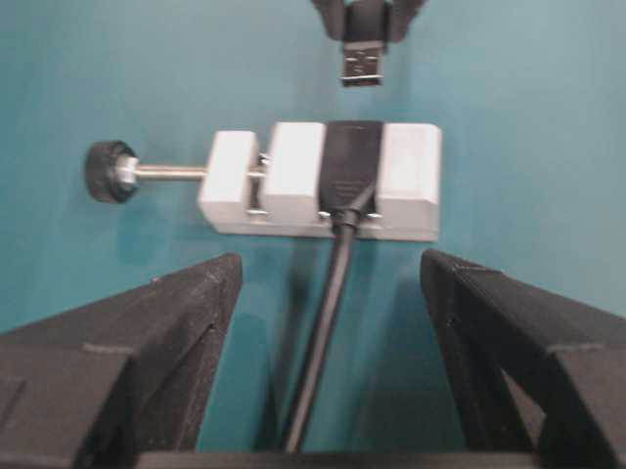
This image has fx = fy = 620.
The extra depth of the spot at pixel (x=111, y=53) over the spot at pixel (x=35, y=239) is 1.5 in.
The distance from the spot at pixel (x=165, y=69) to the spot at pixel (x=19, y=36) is 2.9 in.
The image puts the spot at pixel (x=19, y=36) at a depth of 10.0 in.
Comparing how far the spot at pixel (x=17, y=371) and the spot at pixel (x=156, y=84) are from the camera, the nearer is the spot at pixel (x=17, y=371).
